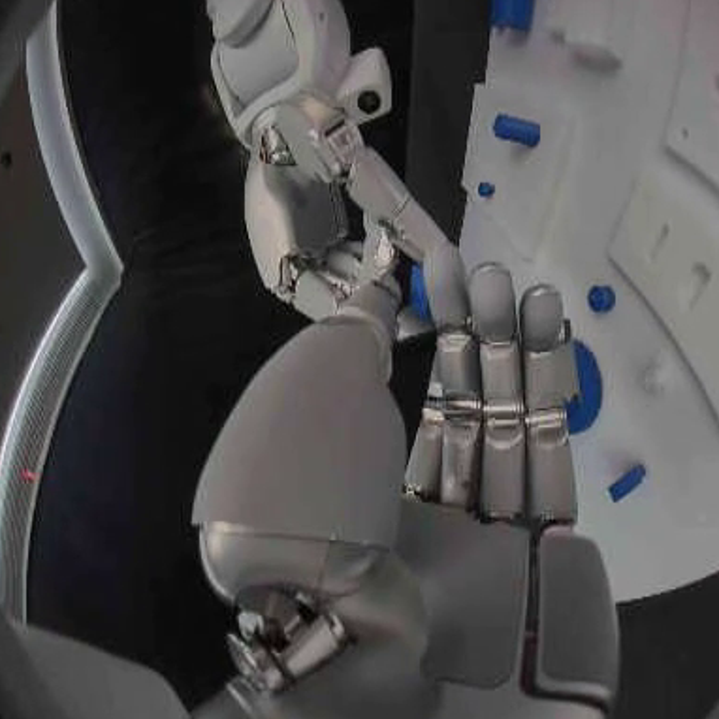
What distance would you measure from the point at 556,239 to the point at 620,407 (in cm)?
11.4

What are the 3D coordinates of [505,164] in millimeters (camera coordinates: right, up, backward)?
(131, 147, -188)

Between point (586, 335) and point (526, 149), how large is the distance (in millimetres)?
131

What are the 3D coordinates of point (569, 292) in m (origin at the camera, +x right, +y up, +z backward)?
(0.158, 0.041, -0.152)

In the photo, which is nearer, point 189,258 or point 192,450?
point 192,450

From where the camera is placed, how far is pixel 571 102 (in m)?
0.106

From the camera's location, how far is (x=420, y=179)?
0.503 m

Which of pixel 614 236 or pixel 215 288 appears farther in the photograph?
pixel 215 288

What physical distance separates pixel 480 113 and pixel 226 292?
106.3 cm

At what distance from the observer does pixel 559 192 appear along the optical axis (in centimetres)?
14.2

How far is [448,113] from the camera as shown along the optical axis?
31.0 centimetres

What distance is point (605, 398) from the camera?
0.124 m

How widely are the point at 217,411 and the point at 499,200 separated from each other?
813mm

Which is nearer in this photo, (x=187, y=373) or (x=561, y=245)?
(x=561, y=245)

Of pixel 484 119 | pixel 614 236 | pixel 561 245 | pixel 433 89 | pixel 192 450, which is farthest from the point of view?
pixel 192 450

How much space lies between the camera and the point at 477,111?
21.4 cm

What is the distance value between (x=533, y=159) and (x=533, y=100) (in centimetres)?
4.1

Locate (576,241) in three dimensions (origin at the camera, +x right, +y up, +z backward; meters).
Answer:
(0.154, 0.069, -0.136)

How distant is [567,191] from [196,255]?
151.9 centimetres

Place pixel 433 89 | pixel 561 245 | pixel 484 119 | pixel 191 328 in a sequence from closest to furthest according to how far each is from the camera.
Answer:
pixel 561 245, pixel 484 119, pixel 433 89, pixel 191 328

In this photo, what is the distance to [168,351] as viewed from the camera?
88.2cm

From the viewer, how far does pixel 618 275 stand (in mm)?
104

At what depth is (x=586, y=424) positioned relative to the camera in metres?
0.135
